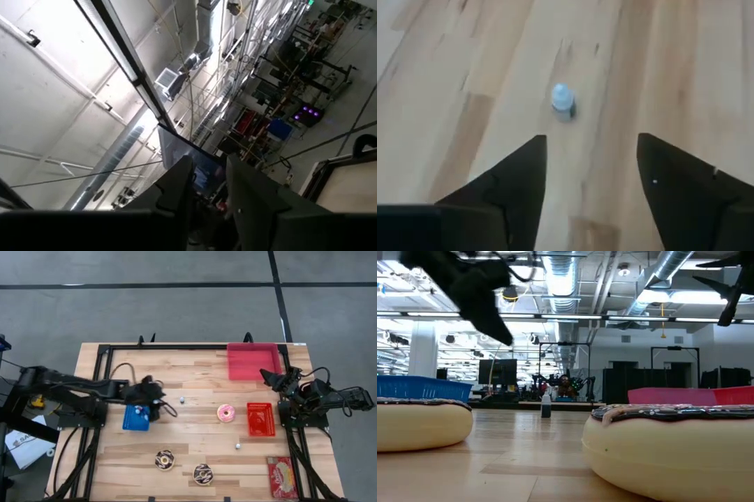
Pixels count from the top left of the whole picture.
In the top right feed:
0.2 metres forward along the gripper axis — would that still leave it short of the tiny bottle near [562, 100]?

no

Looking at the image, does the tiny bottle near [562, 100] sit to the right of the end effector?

no

